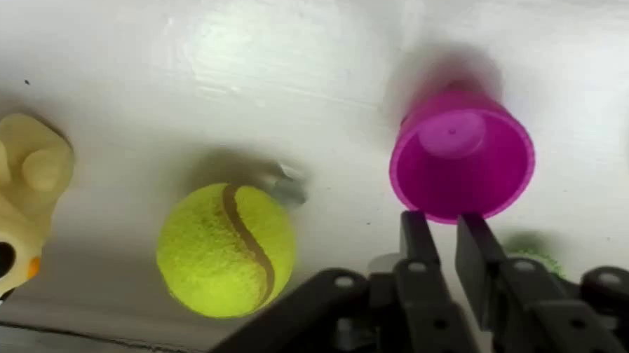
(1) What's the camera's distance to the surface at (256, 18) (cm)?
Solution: 21.4cm
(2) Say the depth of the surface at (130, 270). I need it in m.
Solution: 0.315m
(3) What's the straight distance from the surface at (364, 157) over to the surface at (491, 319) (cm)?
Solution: 12.9cm
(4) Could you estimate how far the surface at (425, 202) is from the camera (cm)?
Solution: 22.4cm
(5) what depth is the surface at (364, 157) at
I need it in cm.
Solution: 25.0cm
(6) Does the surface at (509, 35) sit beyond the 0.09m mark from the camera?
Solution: yes
